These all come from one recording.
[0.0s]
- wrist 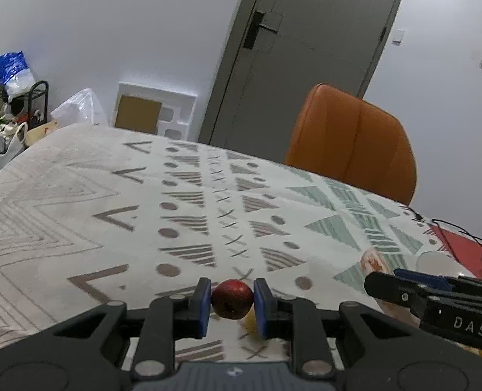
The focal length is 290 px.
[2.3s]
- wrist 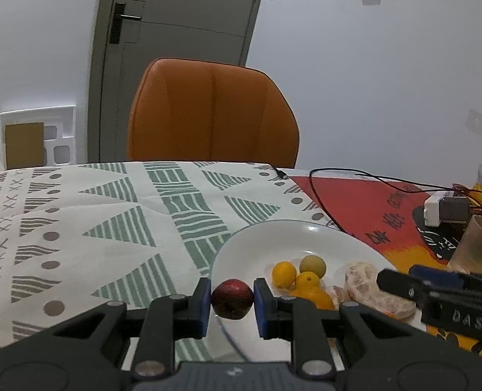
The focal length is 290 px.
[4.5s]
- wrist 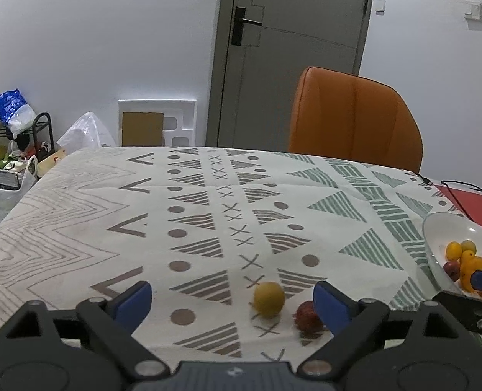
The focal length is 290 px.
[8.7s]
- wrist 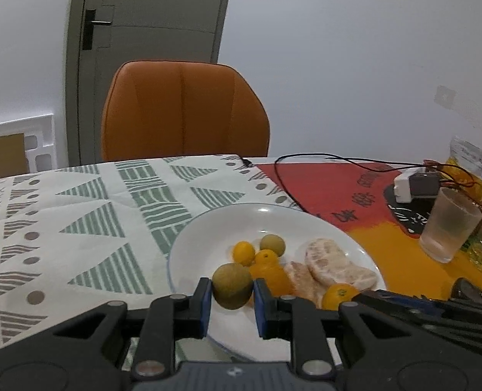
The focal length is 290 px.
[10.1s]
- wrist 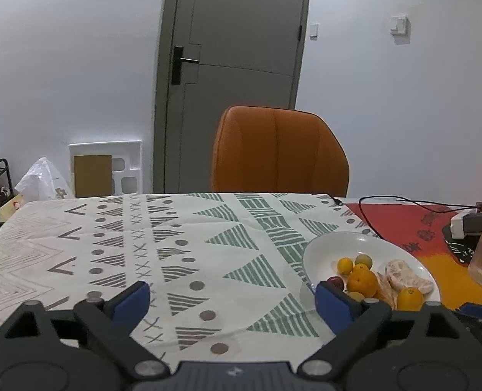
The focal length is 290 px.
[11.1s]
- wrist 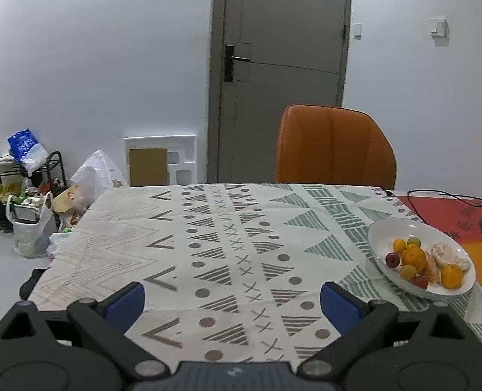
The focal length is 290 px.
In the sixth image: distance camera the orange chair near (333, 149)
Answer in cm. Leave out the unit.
93

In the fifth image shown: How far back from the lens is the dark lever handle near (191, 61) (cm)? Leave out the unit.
151

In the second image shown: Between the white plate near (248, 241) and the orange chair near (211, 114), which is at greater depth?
orange chair

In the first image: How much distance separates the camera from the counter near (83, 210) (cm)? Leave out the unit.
24

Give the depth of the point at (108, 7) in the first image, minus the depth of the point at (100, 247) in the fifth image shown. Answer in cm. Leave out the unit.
81

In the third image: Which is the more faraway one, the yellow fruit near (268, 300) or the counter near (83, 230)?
counter

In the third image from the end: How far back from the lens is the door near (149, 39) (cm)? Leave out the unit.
134

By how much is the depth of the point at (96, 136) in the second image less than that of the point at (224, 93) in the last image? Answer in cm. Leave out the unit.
23

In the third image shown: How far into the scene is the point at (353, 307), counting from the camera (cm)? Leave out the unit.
10

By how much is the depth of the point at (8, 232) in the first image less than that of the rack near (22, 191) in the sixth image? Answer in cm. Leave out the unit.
126

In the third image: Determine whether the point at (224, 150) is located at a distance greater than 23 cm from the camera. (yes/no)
Yes.

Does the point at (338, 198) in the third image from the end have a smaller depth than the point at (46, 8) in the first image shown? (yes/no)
Yes.

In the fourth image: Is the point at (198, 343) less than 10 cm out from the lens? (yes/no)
No.

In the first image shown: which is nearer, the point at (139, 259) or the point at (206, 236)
point at (139, 259)

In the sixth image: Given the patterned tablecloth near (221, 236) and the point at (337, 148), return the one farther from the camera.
point at (337, 148)

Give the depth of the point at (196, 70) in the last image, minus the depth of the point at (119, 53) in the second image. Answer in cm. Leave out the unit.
31

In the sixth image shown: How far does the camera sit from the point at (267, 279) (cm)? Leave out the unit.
36

